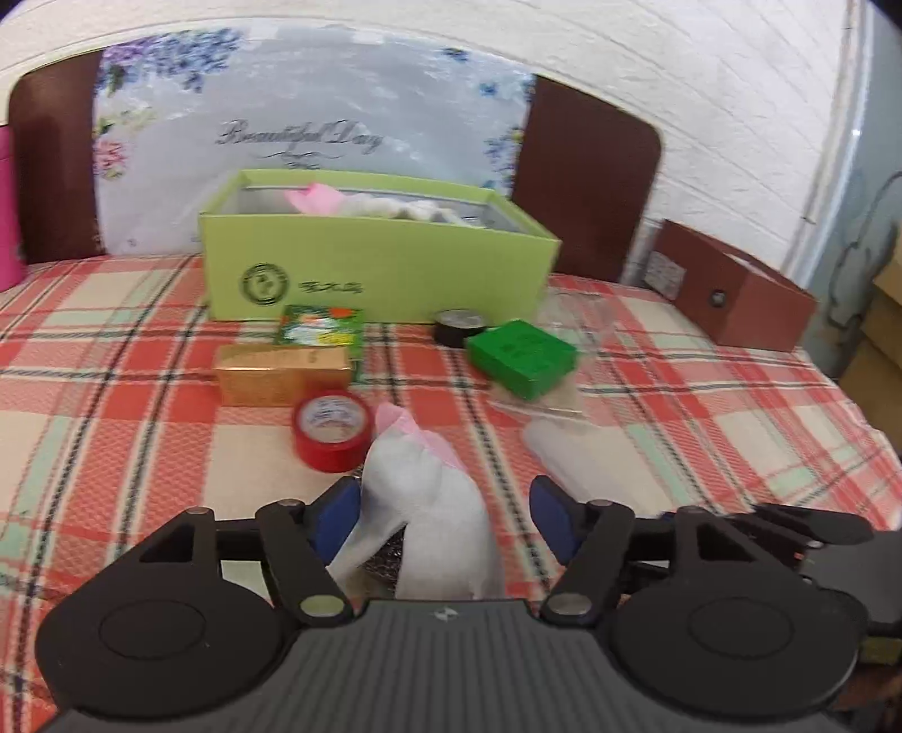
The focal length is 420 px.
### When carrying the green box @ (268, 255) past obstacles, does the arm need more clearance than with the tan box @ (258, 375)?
yes

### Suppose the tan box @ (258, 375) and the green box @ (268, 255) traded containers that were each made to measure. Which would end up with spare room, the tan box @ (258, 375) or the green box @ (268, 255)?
the tan box

